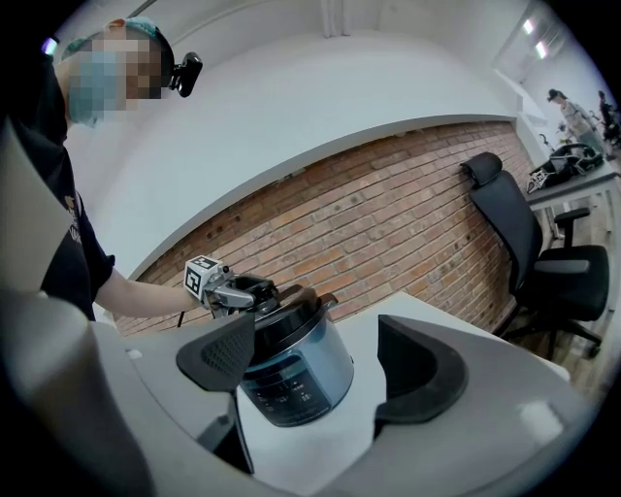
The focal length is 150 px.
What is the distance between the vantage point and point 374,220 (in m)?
0.609

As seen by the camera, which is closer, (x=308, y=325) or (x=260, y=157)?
(x=308, y=325)

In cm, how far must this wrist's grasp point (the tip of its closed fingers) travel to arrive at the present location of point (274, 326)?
13.2

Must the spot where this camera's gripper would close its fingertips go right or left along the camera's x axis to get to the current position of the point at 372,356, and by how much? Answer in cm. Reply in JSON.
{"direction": "right", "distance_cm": 15.7}

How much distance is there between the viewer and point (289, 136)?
526mm

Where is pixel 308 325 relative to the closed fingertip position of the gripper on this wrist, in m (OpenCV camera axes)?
(0.000, 0.079, 0.119)

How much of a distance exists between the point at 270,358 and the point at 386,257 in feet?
1.881

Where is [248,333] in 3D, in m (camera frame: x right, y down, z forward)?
(-0.038, 0.052, 0.076)

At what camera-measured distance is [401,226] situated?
0.595m

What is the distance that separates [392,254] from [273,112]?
86.5cm

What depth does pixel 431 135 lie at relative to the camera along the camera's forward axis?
60.8 cm

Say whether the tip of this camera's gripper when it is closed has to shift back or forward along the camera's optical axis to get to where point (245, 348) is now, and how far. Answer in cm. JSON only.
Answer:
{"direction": "back", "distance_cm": 3.6}

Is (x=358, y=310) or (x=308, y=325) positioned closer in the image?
(x=308, y=325)

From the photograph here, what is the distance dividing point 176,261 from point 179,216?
34.5 cm

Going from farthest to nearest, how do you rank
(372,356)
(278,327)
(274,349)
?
(372,356) → (278,327) → (274,349)

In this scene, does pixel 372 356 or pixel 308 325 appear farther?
pixel 372 356

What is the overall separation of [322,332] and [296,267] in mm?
402

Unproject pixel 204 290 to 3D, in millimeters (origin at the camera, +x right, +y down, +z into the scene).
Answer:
(-228, 95, 263)

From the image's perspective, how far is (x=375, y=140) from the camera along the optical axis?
2.077ft

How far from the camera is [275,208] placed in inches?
25.86

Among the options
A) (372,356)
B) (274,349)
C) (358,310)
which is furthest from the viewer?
(358,310)

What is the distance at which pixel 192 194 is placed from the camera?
0.552 metres

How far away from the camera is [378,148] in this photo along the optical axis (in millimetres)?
630

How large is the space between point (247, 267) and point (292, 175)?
19.10 inches

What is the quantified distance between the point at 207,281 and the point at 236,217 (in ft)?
1.562

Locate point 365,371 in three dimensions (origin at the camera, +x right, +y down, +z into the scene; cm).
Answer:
(12.1, 28.6, 26.3)

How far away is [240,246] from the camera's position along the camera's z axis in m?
0.662
